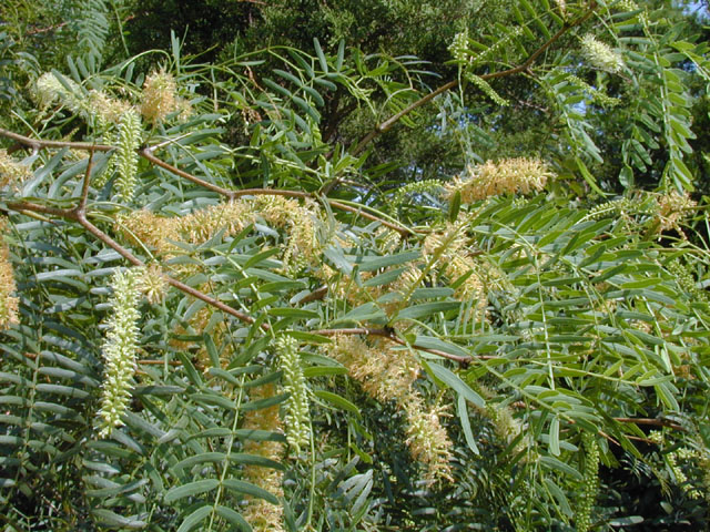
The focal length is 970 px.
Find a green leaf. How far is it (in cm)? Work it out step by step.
Location: (426, 309)
Edge pixels: (393, 320), (460, 304)
Size in the image = sqrt((460 - 393)**2 + (320 - 304)**2) = 69 px
True size ~ 3.6 cm
Distance = focal length * true size / size in the image = 970 * 3.6 / 69 = 50.6 cm
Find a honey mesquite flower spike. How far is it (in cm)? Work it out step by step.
Location: (120, 348)
Edge pixels: (109, 435), (129, 270)
Size in the image = sqrt((129 - 109)**2 + (435 - 270)**2) = 166 px
True size ~ 7.5 cm
Distance = focal length * true size / size in the image = 970 * 7.5 / 166 = 43.8 cm
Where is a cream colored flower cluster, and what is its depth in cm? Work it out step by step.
Location: (231, 225)
Edge pixels: (118, 227), (315, 225)
Size in the image = sqrt((315 - 118)**2 + (227 - 225)**2) = 197 px
True size ~ 11.4 cm
Distance = focal length * true size / size in the image = 970 * 11.4 / 197 = 56.1 cm
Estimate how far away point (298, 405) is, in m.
0.456
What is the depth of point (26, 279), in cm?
52.5
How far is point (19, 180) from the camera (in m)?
0.548
